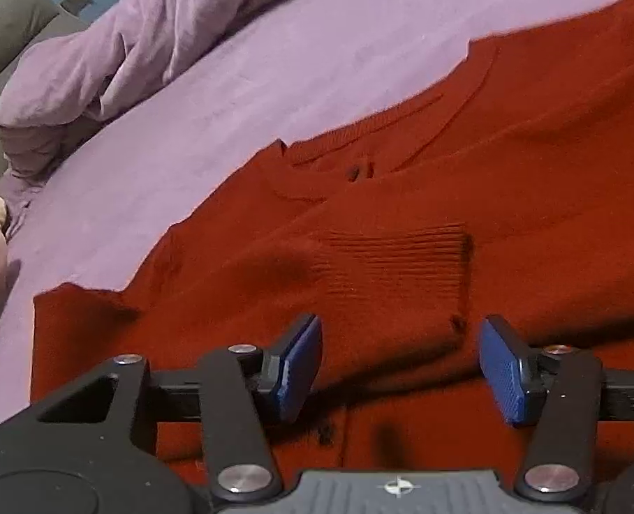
Q1. Along the viewing direction, how far away is the spot at 127,217?
A. 25.4cm
B. 5.4cm
C. 11.7cm
D. 55.2cm
A1. D

Q2. How far off is the spot at 217,162 from the spot at 165,8?
A. 109.6cm
B. 52.7cm
A2. B

Q3. Give me the range from the camera to the spot at 228,434.
A. 1.6cm
B. 0.7cm
C. 3.4cm
D. 7.3cm
A3. D

Q4. Check whether the spot at 10,267 lies at a greater depth than the spot at 510,128.
A. Yes
B. No
A4. A

Q5. Can you tell if the spot at 165,8 is closer to the camera than the spot at 217,162?
A. Yes
B. No
A5. B

Q6. How far back from the lens is the spot at 565,379?
A. 8.2cm
B. 3.4cm
C. 12.6cm
D. 5.3cm
A6. A

